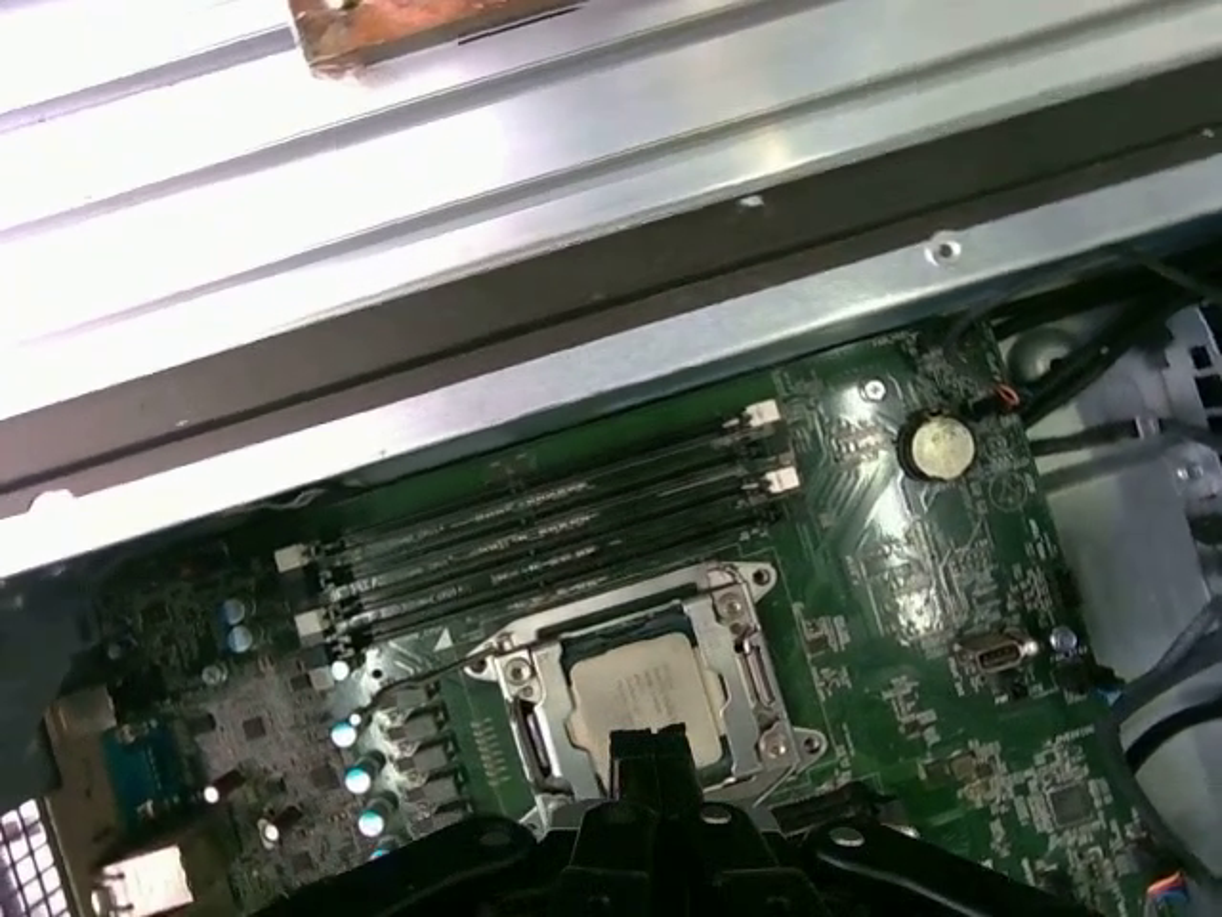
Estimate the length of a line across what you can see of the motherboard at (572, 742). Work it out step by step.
Actual span ≈ 27.9 cm
Opposite edges: (225, 837), (1077, 606)
Apparent span = sqrt((1077 - 225)^2 + (837 - 606)^2) = 883 px
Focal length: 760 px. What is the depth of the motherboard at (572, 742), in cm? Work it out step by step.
Distance from the camera = focal length * actual span / apparent span = 760 * 27.9 / 883 = 24.0 cm
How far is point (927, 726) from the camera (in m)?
0.241
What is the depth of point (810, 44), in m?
0.268
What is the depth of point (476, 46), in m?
0.266
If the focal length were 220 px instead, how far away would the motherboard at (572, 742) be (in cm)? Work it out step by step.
Distance from the camera = focal length * actual span / apparent span = 220 * 27.9 / 883 = 7.0 cm
